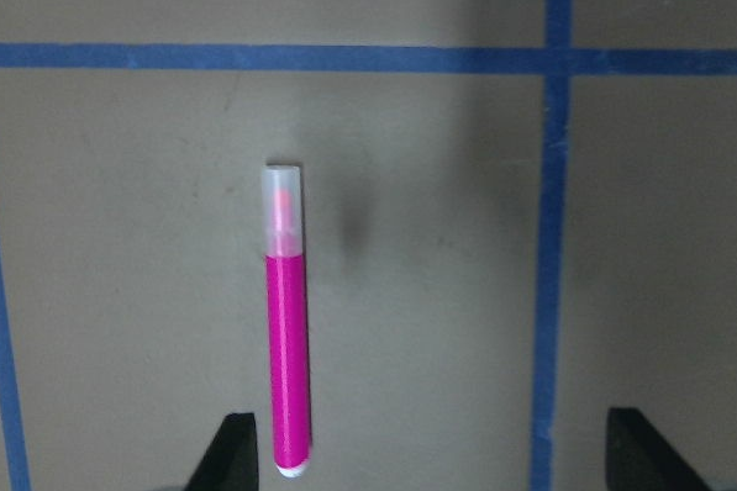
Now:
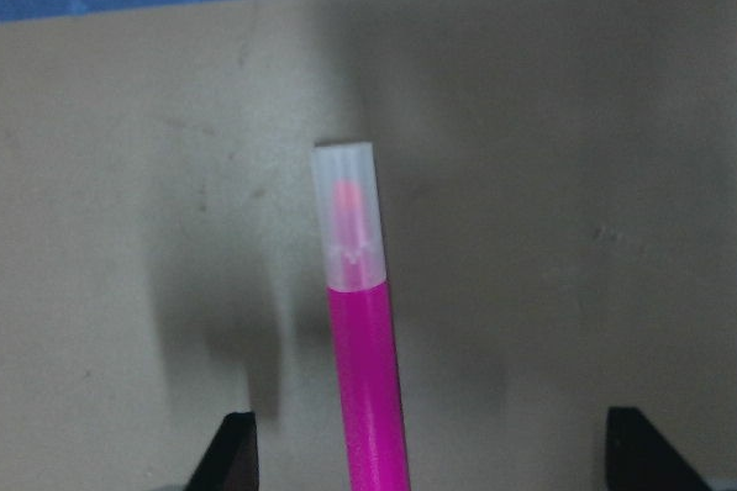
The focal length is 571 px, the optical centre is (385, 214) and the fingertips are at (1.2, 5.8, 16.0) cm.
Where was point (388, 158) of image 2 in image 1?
[313, 178]
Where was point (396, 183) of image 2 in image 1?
[318, 194]
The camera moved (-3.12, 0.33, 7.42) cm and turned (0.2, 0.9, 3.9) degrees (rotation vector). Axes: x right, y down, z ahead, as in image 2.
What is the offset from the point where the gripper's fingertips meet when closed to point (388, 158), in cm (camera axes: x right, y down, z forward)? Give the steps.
Same point in image 1: (313, 178)
Lens distortion: small
With the camera's turn undone = (313, 178) rotated by (-0.2, -0.9, -3.9) degrees = (302, 185)
Disparity in x = 302 − 388 = -86 px
Pixels from centre = 302 − 385 = -83 px
Depth = (focal length × move right − pixels from centre × move ahead) / disparity = (571 × (-3.12) − (-83) × 7.42) / (-86) = (-1781.52 − (-615.86)) / (-86) = -1165.66 / (-86) = 13.6 cm
Right of the camera = (x − centre x) × depth / focal length = (388 − 385) × 13.6 / 571 = 0.1 cm
Down from the camera = (y − centre y) × depth / focal length = (158 − 214) × 13.6 / 571 = -1.3 cm
Offset = (right, down, depth) − fingertips = (0.1, -1.3, 13.6) − (1.2, 5.8, 16.0) = (-1.1, -7.1, -2.4) cm
If I closed now, would that point be between the fingertips? no
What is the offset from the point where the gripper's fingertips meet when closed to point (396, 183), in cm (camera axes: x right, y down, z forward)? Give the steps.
Same point in image 1: (318, 194)
Lens distortion: small
With the camera's turn undone = (318, 194) rotated by (-0.2, -0.9, -3.9) degrees = (308, 201)
Disparity in x = 308 − 396 = -88 px
Pixels from centre = 308 − 385 = -77 px
Depth = (focal length × move right − pixels from centre × move ahead) / disparity = (571 × (-3.12) − (-77) × 7.42) / (-88) = (-1781.52 − (-571.34)) / (-88) = -1210.18 / (-88) = 13.8 cm
Right of the camera = (x − centre x) × depth / focal length = (396 − 385) × 13.8 / 571 = 0.3 cm
Down from the camera = (y − centre y) × depth / focal length = (183 − 214) × 13.8 / 571 = -0.7 cm
Offset = (right, down, depth) − fingertips = (0.3, -0.7, 13.8) − (1.2, 5.8, 16.0) = (-0.9, -6.5, -2.2) cm
If I closed now, would that point be between the fingertips? no
